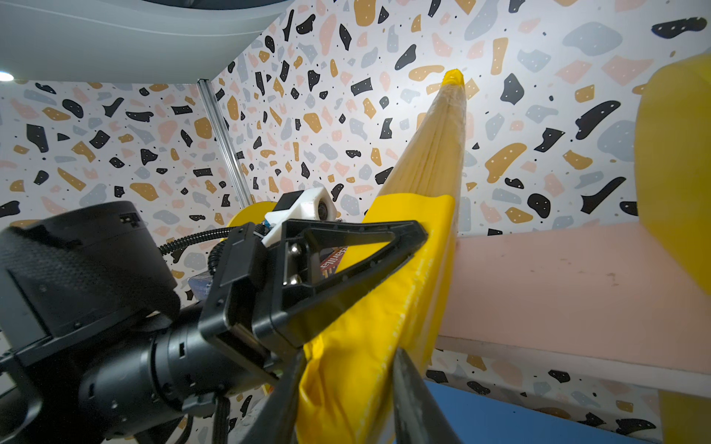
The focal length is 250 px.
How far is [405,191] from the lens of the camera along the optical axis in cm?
14.9

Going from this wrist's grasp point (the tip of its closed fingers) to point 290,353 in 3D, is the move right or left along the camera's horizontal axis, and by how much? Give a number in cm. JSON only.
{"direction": "left", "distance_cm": 2.4}

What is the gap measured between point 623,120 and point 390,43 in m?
0.388

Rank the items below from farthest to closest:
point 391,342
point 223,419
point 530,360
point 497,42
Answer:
point 497,42 → point 530,360 → point 223,419 → point 391,342

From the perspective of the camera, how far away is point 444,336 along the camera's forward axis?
0.188 meters

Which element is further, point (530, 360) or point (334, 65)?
point (334, 65)

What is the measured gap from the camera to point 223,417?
5.01 inches

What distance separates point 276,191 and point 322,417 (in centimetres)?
76.6

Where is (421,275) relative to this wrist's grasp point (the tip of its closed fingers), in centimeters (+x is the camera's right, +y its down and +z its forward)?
(3.3, -2.7, 1.7)

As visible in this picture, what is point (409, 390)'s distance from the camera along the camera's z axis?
0.072 metres

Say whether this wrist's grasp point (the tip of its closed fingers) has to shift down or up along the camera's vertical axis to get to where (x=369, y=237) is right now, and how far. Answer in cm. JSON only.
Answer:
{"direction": "up", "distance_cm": 4.1}

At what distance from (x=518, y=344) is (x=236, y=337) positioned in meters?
0.169

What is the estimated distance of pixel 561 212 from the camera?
0.417 m

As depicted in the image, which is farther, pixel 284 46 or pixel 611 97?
pixel 284 46

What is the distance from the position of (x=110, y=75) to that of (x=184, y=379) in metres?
0.837

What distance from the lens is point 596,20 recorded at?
0.338 m

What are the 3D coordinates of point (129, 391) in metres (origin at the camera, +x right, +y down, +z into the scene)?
(-0.110, 0.080, 0.124)

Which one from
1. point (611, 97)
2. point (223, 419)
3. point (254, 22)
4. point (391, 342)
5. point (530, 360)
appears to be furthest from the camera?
point (254, 22)

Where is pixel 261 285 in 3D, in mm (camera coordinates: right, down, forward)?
(-41, 29, 116)

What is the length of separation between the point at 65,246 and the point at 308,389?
0.129m

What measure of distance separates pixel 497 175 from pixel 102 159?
2.971 feet

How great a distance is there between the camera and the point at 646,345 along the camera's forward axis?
13.6 centimetres

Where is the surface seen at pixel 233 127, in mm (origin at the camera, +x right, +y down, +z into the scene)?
(-380, -282, 816)

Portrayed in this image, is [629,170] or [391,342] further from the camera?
[629,170]

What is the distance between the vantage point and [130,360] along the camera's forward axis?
0.129m

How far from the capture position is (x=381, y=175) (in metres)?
0.585

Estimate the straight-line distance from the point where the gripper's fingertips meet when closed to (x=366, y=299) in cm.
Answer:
2.4
